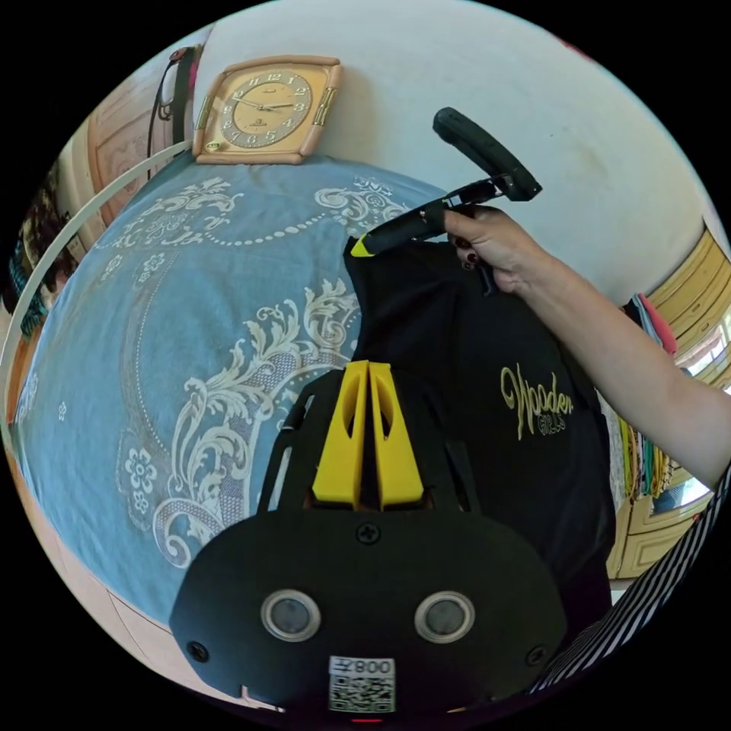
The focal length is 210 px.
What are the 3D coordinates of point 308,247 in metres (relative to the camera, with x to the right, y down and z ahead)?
(-0.099, -0.206, 0.316)

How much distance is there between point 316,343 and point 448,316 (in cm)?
21.6

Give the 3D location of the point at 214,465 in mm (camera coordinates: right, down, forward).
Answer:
(-151, 94, 165)

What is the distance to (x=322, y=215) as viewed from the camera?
1.205 feet

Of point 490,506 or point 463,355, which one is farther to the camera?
point 463,355

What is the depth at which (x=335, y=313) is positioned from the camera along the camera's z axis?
0.910 feet

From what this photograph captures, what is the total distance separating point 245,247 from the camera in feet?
0.932

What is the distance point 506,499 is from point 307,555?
32.5cm

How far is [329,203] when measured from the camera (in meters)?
0.393

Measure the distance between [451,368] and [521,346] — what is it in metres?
0.215

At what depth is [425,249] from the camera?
1.256 feet

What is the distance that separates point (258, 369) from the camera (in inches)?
8.60

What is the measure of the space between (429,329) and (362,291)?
112 millimetres

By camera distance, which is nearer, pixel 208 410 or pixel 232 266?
pixel 208 410

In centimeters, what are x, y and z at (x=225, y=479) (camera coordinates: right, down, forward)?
(-13.8, 10.5, 16.3)

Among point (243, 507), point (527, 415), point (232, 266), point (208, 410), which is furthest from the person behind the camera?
point (527, 415)

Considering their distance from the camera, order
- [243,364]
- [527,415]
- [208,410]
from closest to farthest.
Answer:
[208,410], [243,364], [527,415]

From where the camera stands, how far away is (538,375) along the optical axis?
35.3 cm

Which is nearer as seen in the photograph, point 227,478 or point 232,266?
point 227,478

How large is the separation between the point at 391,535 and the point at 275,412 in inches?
7.36

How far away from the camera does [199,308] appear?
0.734ft

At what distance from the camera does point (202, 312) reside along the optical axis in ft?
0.731

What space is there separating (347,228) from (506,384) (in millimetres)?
412
